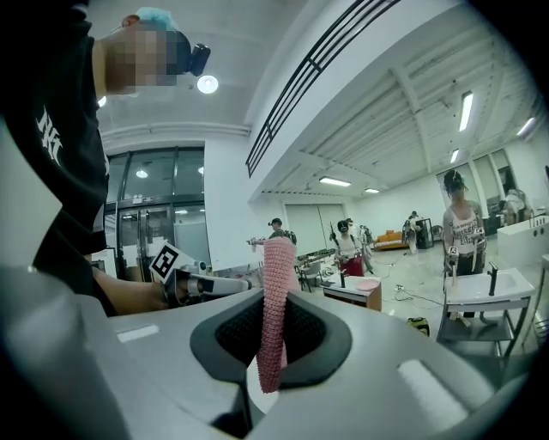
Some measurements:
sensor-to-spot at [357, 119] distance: 1.49 meters.
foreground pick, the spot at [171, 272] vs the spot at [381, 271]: The spot at [171, 272].
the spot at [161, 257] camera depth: 0.20 meters.
